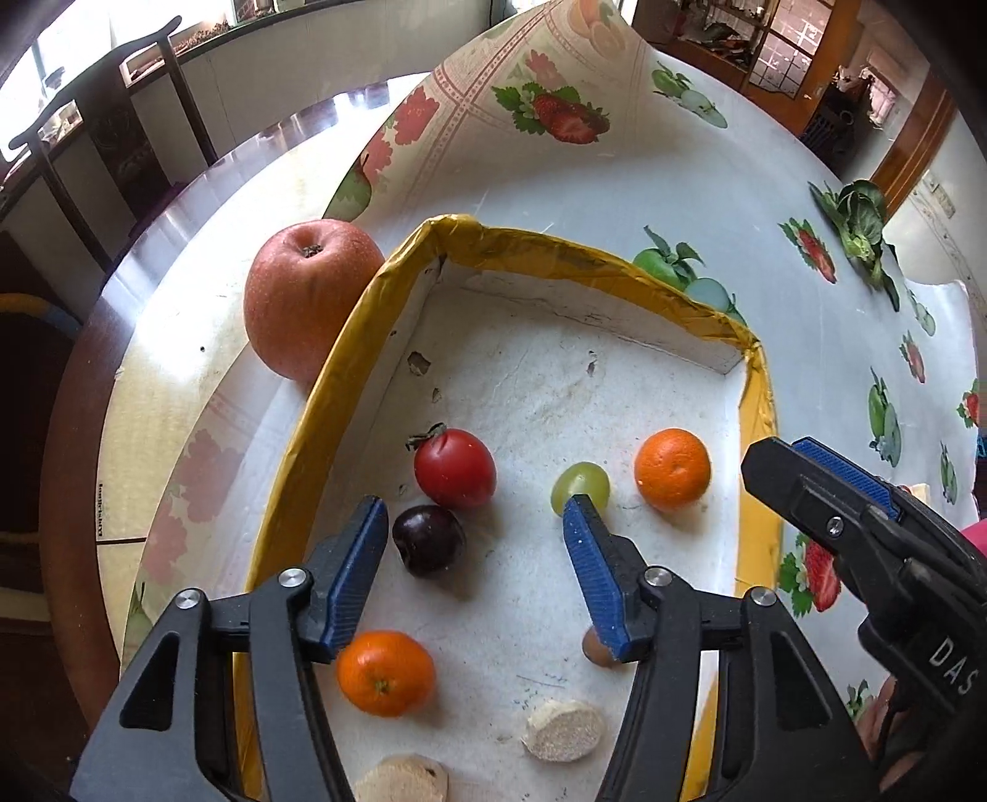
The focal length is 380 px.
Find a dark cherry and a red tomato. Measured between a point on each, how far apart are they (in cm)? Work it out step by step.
Dark cherry: at (428, 540), depth ≈ 12.8 cm
Red tomato: at (456, 466), depth ≈ 13.6 cm
Offset across the image ≈ 2.8 cm
Depth offset = 13.6 - 12.8 = 0.8 cm
Total distance = √(offset across the image² + depth offset²) = √(2.8² + 0.8²) = 2.9 cm
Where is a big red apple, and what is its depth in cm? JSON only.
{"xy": [311, 295], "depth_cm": 12.7}
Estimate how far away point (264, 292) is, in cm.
12.4
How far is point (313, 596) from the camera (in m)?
0.072
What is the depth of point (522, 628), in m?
0.137
